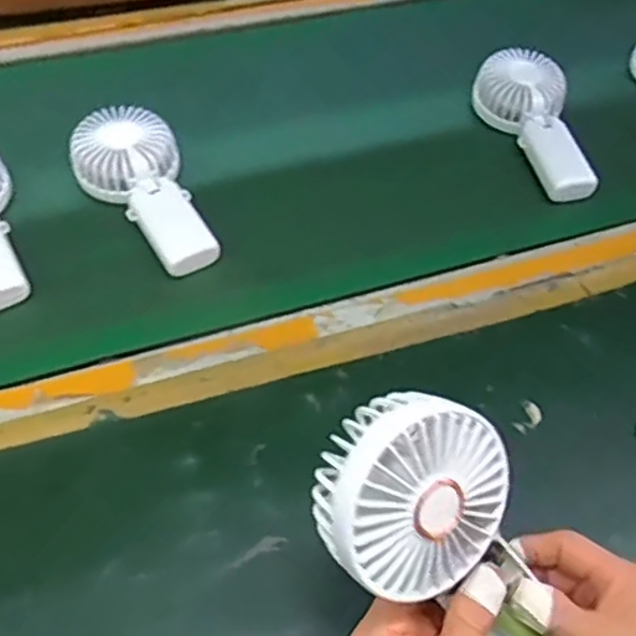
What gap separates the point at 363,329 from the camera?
1.848 ft

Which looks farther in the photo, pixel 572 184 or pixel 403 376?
pixel 572 184

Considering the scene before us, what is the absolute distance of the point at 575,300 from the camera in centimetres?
58.9

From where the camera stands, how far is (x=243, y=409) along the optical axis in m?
0.53

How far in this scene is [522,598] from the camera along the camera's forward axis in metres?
0.37

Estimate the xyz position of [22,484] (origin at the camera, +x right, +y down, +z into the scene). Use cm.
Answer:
(-18.6, 10.5, 49.0)

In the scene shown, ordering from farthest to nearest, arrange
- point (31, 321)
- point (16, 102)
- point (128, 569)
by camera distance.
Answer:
1. point (16, 102)
2. point (31, 321)
3. point (128, 569)

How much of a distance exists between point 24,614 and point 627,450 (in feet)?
1.31

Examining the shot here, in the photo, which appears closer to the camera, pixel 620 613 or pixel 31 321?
pixel 620 613

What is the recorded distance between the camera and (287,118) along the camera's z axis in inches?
33.80

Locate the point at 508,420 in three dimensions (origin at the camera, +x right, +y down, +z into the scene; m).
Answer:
(0.137, 0.074, 0.524)

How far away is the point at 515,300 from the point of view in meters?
0.58

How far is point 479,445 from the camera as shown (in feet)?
1.08

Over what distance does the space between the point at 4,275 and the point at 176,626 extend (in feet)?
0.99

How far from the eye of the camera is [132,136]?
2.143 ft

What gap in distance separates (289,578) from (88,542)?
0.12 m

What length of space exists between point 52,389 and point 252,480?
157 mm

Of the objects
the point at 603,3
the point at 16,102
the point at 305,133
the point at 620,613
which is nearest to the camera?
the point at 620,613

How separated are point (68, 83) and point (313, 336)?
1.350 feet

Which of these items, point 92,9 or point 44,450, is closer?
point 44,450

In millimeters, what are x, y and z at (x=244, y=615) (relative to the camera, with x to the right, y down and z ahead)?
(-43, 176, 449)

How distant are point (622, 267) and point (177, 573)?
16.28 inches

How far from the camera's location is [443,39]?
0.87 m
